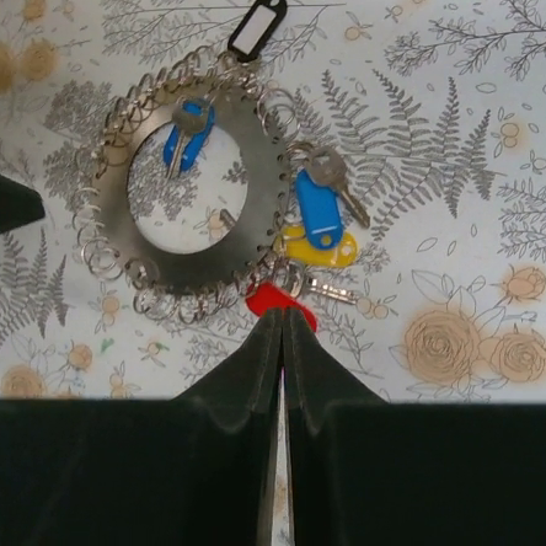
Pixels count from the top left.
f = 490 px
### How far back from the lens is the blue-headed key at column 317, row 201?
27.7 cm, roughly.

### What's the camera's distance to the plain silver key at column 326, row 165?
Approximately 27.8 cm.

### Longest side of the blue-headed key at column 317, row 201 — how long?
About 4.0 cm.

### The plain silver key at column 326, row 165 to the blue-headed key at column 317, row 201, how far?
~2.1 cm

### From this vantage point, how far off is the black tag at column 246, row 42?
Maybe 29.9 cm.

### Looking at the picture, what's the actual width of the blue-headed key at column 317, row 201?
I'd estimate 2.1 cm.

